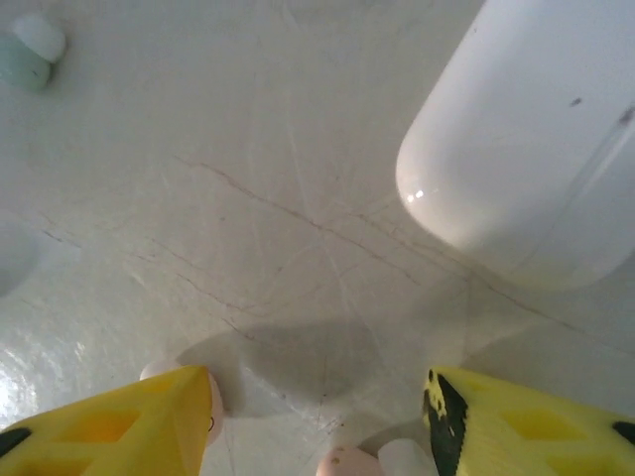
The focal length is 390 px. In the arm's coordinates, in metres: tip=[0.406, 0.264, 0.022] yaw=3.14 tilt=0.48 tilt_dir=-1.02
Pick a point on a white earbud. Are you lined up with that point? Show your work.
White earbud: at (402, 459)
Where the gripper would land: (327, 372)
Offset right in the picture: about 0.019 m
Offset up in the picture: about -0.021 m
Picture right, in the arm's axes = (cos(yaw), sin(yaw)) = (cos(3.14), sin(3.14)) = (-1.000, 0.002)
Picture up, in the arm's axes = (-sin(yaw), cos(yaw)) = (-0.002, -1.000)
Move = offset right * picture right + offset up * picture up = 0.019 * (-1.000, 0.002) + (-0.021) * (-0.002, -1.000) = (-0.019, 0.021) m
Goal = tip + move = (0.406, 0.264) + (-0.019, 0.021) = (0.387, 0.285) m
Length of the move = sqrt((-0.019)^2 + 0.021^2) = 0.028 m
Lined up (within 0.02 m)? 0.028 >= 0.02, so no
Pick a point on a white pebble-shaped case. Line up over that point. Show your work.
White pebble-shaped case: at (526, 149)
Where the gripper would land: (327, 372)
Offset right in the picture: about 0.040 m
Offset up in the picture: about 0.051 m
Picture right, in the arm's axes = (cos(yaw), sin(yaw)) = (cos(3.14), sin(3.14)) = (-1.000, 0.002)
Picture up, in the arm's axes = (-sin(yaw), cos(yaw)) = (-0.002, -1.000)
Move = offset right * picture right + offset up * picture up = 0.040 * (-1.000, 0.002) + 0.051 * (-0.002, -1.000) = (-0.040, -0.051) m
Goal = tip + move = (0.406, 0.264) + (-0.040, -0.051) = (0.366, 0.213) m
Length of the move = sqrt((-0.040)^2 + (-0.051)^2) = 0.065 m
Lined up before the move (within 0.02 m)? 0.065 >= 0.02, so no
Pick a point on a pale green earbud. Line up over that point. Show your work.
Pale green earbud: at (30, 55)
Where the gripper would land: (327, 372)
Offset right in the picture: about -0.083 m
Offset up in the picture: about 0.088 m
Picture right, in the arm's axes = (cos(yaw), sin(yaw)) = (cos(3.14), sin(3.14)) = (-1.000, 0.002)
Picture up, in the arm's axes = (-sin(yaw), cos(yaw)) = (-0.002, -1.000)
Move = offset right * picture right + offset up * picture up = -0.083 * (-1.000, 0.002) + 0.088 * (-0.002, -1.000) = (0.083, -0.088) m
Goal = tip + move = (0.406, 0.264) + (0.083, -0.088) = (0.489, 0.176) m
Length of the move = sqrt(0.083^2 + (-0.088)^2) = 0.121 m
Lined up before the move (within 0.02 m)? 0.121 >= 0.02, so no
